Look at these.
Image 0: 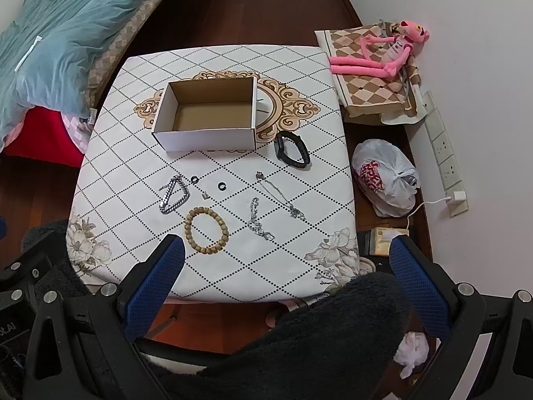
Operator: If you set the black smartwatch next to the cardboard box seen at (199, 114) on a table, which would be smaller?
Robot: The black smartwatch.
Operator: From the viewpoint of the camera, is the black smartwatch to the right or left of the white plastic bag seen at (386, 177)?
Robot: Left.
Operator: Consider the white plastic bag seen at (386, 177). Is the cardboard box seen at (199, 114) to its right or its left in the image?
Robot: Left.
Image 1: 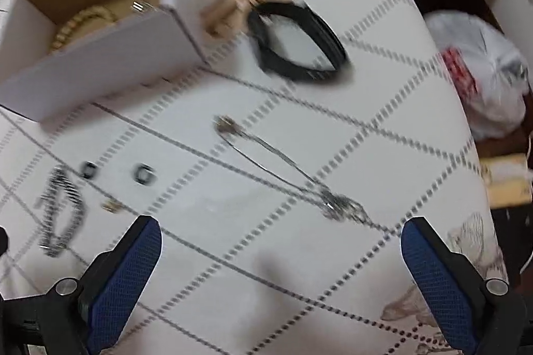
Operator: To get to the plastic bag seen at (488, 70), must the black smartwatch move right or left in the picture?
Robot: Right.
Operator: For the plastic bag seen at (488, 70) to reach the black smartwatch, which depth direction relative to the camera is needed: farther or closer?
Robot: Closer.
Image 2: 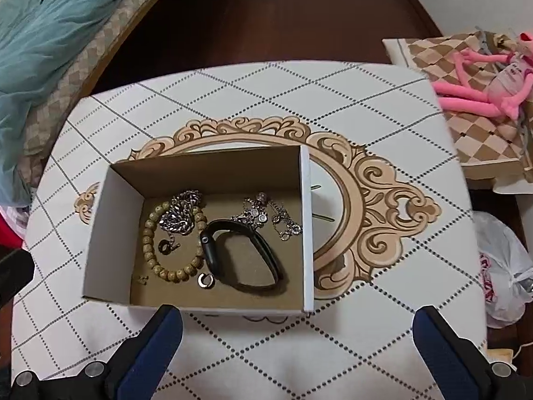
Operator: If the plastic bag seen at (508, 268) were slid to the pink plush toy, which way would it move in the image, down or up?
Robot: Up.
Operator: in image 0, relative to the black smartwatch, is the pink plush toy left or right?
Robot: Right.
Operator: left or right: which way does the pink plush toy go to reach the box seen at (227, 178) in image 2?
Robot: Left.
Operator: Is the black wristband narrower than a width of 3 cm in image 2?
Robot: No.
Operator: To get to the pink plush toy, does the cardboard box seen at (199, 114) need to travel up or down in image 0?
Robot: Up.
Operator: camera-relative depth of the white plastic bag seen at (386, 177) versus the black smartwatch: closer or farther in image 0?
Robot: Farther.
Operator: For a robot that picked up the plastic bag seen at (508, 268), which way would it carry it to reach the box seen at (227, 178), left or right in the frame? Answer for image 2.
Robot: Left.
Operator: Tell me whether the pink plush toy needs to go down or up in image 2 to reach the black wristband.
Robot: Down.
